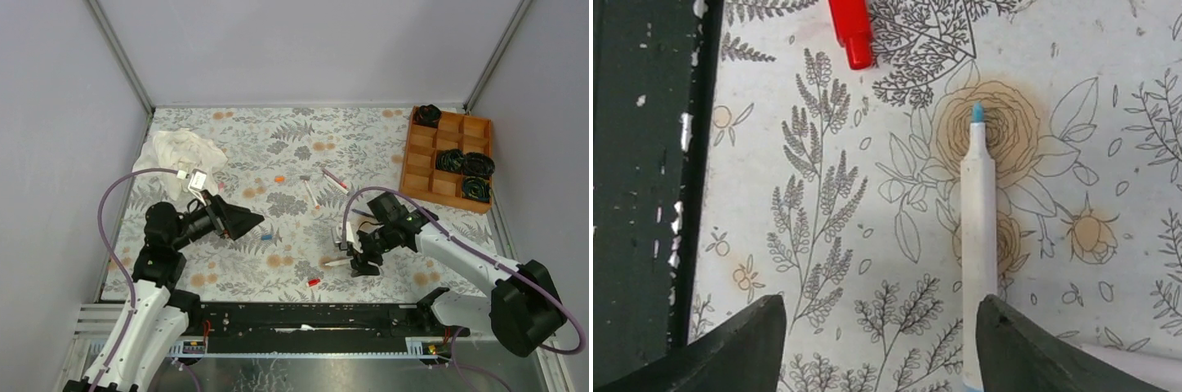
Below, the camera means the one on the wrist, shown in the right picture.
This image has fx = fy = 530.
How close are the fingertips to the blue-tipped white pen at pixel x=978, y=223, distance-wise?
~6.4 cm.

